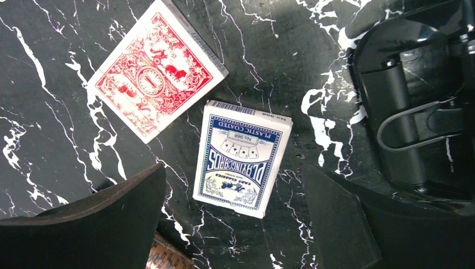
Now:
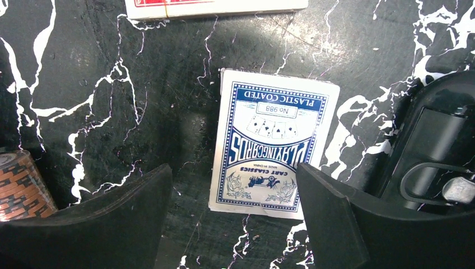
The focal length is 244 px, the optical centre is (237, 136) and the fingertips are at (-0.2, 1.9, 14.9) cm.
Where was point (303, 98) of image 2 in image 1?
[263, 132]
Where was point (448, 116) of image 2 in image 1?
[383, 71]
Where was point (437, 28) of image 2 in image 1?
[332, 7]
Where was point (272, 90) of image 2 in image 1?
[239, 123]
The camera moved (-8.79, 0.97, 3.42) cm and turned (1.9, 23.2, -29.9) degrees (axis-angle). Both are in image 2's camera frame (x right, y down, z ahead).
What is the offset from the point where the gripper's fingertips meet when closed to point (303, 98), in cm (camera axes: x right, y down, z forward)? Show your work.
Match in image 1: (263, 132)
Lens distortion: small
Corrected for the turn = (263, 132) rotated by (-1.9, -23.2, 29.9) degrees = (163, 128)
Parallax in x = 163 - 303 = -140 px
Pixels from centre = 163 - 237 = -74 px
Depth = (focal length · move right - pixels from centre · move ahead) / parallax = (244 · (-8.79) - (-74) · 3.42) / (-140) = (-2144.76 - (-253.08)) / (-140) = -1891.68 / (-140) = 13.5 cm
Right of the camera = (x - centre x) · depth / focal length = (303 - 237) · 13.5 / 244 = 3.7 cm
Down from the camera = (y - centre y) · depth / focal length = (98 - 136) · 13.5 / 244 = -2.1 cm
From the fingertips = (right, down, depth) - fingertips = (3.7, -2.1, 13.5) - (-0.2, 1.9, 14.9) = (3.9, -4.0, -1.4) cm
Between the fingers? no
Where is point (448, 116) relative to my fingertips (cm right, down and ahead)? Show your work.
Match in image 1: (383, 71)
Lens distortion: small
Corrected for the turn = (383, 71) rotated by (-1.9, -23.2, 29.9) degrees = (282, 134)
Parallax in x = 282 - 448 = -166 px
Pixels from centre = 282 - 237 = 45 px
Depth = (focal length · move right - pixels from centre · move ahead) / parallax = (244 · (-8.79) - 45 · 3.42) / (-166) = (-2144.76 - 153.9) / (-166) = -2298.66 / (-166) = 13.8 cm
Right of the camera ≈ 12.1 cm
Down from the camera ≈ -1.2 cm
From the fingertips = (right, down, depth) - fingertips = (12.1, -1.2, 13.8) - (-0.2, 1.9, 14.9) = (12.3, -3.1, -1.1) cm
Between the fingers? no
